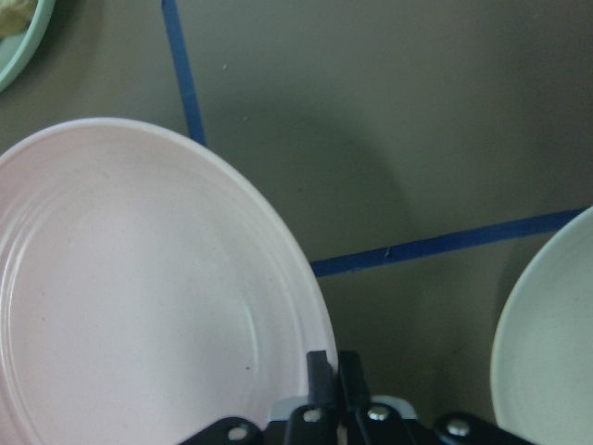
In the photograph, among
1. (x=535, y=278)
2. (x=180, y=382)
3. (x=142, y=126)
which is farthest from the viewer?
(x=535, y=278)

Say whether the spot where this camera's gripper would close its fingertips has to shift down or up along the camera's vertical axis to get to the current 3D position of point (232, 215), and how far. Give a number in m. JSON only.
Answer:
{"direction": "up", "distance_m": 0.061}

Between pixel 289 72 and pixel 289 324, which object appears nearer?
pixel 289 324

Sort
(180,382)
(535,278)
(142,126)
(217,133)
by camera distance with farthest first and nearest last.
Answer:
(217,133) > (535,278) > (180,382) > (142,126)

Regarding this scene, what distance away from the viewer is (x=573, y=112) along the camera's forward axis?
23.2 cm

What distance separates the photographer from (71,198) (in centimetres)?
19.5

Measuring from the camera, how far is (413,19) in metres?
0.244

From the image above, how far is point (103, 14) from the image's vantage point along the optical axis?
0.280 metres

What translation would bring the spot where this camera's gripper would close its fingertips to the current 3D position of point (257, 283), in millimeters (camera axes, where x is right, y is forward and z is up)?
(-30, 19, 33)

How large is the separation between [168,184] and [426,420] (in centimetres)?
20.0

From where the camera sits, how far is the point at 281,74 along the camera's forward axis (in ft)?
0.855

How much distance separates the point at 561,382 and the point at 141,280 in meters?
0.220

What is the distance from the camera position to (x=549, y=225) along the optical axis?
9.30 inches

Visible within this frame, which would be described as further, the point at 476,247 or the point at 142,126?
the point at 476,247

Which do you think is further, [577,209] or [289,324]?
[577,209]

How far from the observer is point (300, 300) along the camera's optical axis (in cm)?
16.5

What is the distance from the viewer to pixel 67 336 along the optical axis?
210mm

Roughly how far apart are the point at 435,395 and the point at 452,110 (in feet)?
0.541

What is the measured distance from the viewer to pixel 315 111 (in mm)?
258

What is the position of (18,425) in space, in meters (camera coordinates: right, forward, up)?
(-0.138, 0.209, -0.099)

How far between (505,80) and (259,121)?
14.2 centimetres

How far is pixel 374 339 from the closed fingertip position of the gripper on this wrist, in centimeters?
10.1

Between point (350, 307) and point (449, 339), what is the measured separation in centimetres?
5.9

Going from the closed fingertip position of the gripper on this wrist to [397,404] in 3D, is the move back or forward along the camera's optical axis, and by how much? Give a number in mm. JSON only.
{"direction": "back", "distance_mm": 37}

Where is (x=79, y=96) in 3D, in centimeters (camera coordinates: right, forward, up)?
(-14.7, 28.8, 8.6)

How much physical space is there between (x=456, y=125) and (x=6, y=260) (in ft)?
0.802

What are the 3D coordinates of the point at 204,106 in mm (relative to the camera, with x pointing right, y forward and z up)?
(-60, 272, 75)
